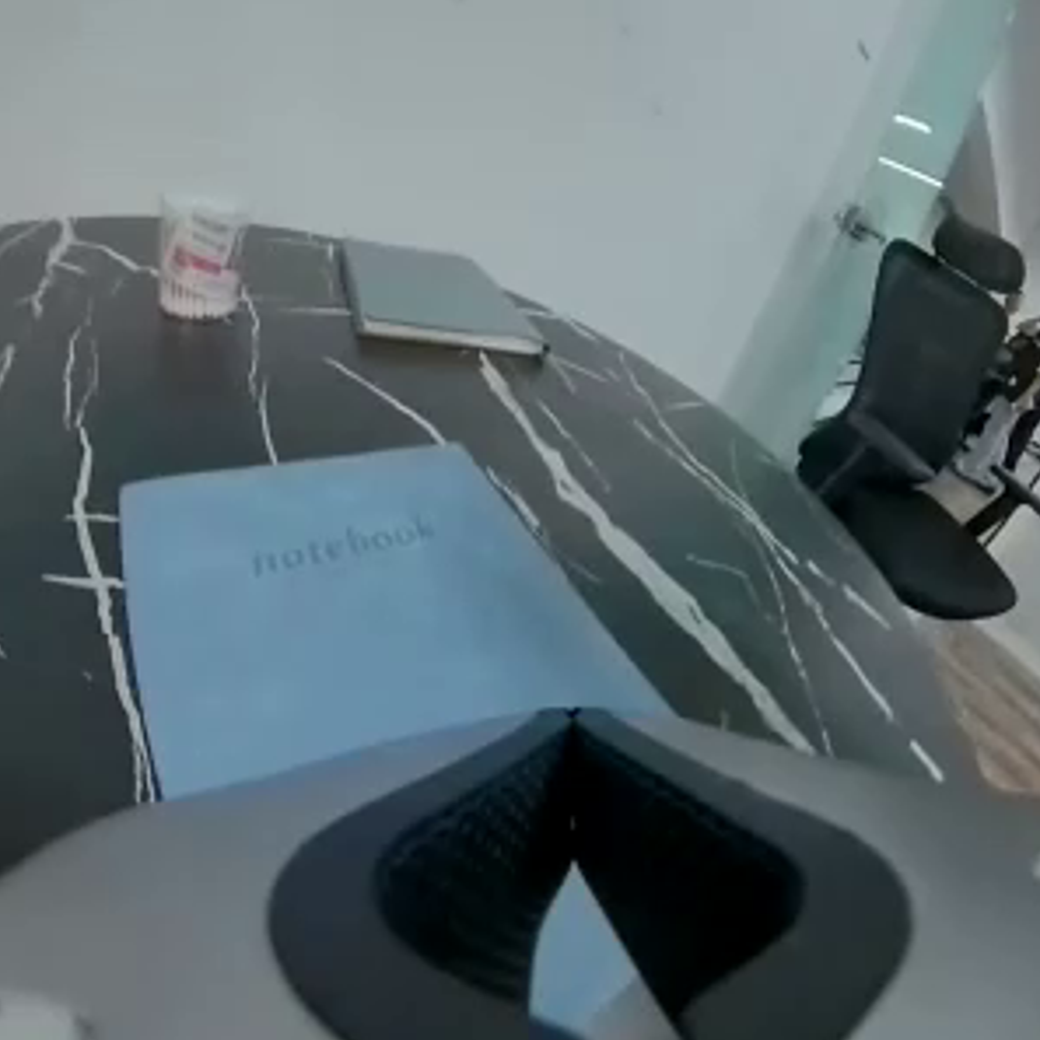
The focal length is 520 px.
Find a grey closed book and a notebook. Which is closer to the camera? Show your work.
Grey closed book: at (442, 295), depth ≈ 44.3 cm
Notebook: at (362, 607), depth ≈ 17.8 cm
Depths: 17.8 < 44.3
Answer: notebook
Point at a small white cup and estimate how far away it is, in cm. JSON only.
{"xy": [197, 253], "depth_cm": 27.4}
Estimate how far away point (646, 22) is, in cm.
66.9
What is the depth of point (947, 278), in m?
1.11
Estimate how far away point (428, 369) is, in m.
0.35
